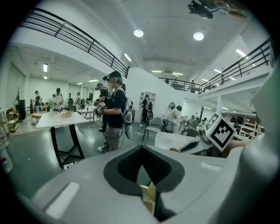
From where the picture was taken, the spot at 99,136 is about 1.67 metres away.
The segment joining the spot at 93,74 and the spot at 136,90 has a length of 2.75 metres.
Measured from the camera, the farther of the spot at 136,90 and the spot at 114,85 is the spot at 136,90.
In camera coordinates, the spot at 93,74 has a depth of 2.94 metres.
In camera coordinates, the spot at 192,94 has a depth of 4.26 metres.
